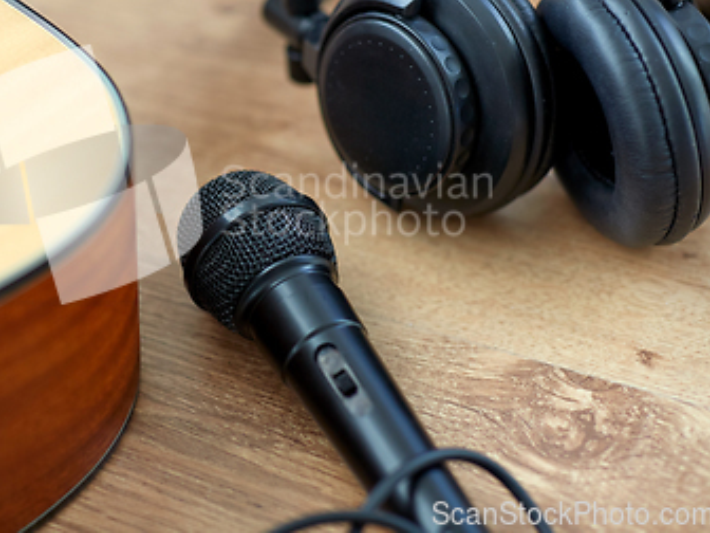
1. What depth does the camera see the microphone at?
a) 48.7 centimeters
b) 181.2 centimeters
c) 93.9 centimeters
a
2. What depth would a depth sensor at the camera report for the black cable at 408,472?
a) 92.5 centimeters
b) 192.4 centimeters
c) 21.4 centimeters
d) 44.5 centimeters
d
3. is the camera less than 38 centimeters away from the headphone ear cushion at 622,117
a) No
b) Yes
a
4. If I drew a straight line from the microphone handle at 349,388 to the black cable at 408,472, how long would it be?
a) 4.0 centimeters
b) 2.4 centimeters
a
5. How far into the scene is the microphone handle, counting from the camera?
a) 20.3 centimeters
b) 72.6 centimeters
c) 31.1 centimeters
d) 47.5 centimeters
d
